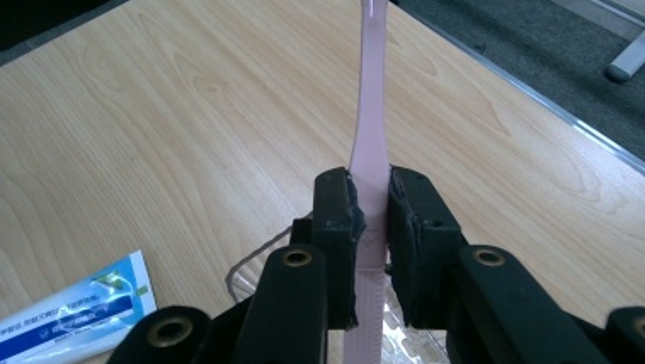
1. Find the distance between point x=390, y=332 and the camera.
Its depth is about 24.3 centimeters.
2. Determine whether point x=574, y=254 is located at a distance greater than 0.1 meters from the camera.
Yes.
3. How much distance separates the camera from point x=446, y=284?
The camera is 7.6 centimeters from point x=446, y=284.
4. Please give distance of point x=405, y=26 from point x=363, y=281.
About 32.4 centimeters, straight-line.
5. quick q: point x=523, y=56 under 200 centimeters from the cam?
Yes.
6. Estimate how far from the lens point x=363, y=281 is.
Approximately 10.2 centimeters.
